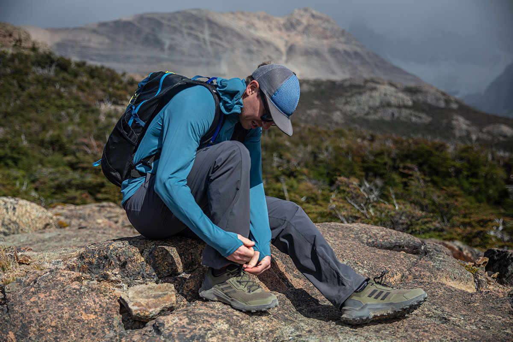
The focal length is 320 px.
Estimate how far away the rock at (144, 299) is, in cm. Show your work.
Edges: (120, 301), (175, 294)
Real size ≈ 30.5 cm
Size in pixels = √((175 - 120)² + (301 - 294)²) = 55 px
Distance from the camera = focal length · real size / size in pixels = 320 · 30.5 / 55 = 177.5 cm
